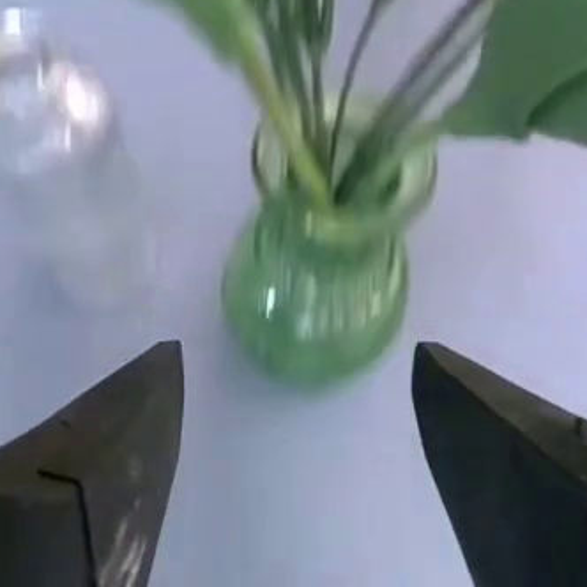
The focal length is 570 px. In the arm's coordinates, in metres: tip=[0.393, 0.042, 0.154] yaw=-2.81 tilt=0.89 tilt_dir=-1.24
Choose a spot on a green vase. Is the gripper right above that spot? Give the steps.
Green vase: at (327, 290)
Going straight down, the gripper lands at: (274, 497)
Offset right in the picture: about 0.015 m
Offset up in the picture: about 0.049 m
Picture right, in the arm's axes = (cos(yaw), sin(yaw)) = (cos(-2.81), sin(-2.81)) = (-0.946, -0.326)
Picture up, in the arm's axes = (-sin(yaw), cos(yaw)) = (0.326, -0.946)
Move = offset right * picture right + offset up * picture up = 0.015 * (-0.946, -0.326) + 0.049 * (0.326, -0.946) = (0.002, -0.051) m
Target = tip + move = (0.393, 0.042) + (0.002, -0.051) = (0.395, -0.009) m
Length of the move = sqrt(0.002^2 + (-0.051)^2) = 0.051 m
Lined up (within 0.02 m)? 0.051 >= 0.02, so no
